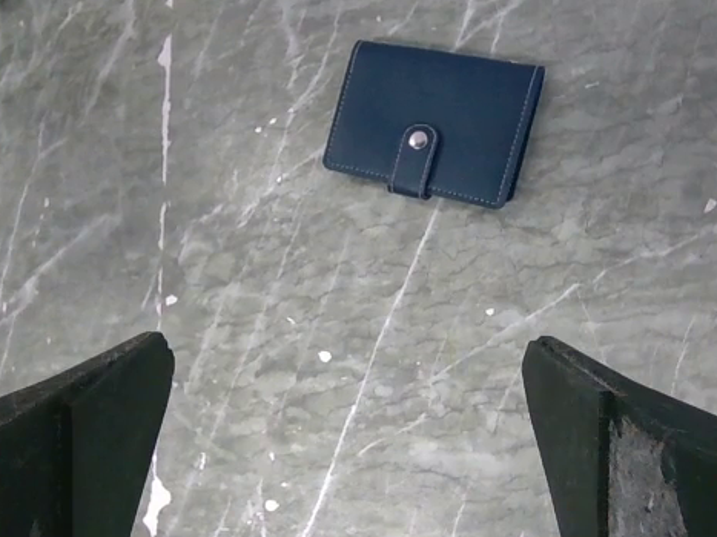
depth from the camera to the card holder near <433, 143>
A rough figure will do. 316 mm
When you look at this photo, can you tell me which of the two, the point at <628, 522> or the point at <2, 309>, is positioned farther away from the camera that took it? The point at <2, 309>
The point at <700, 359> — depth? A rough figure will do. 284 mm
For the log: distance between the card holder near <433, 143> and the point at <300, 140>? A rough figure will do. 90 mm
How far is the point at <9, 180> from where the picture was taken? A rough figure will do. 444 mm
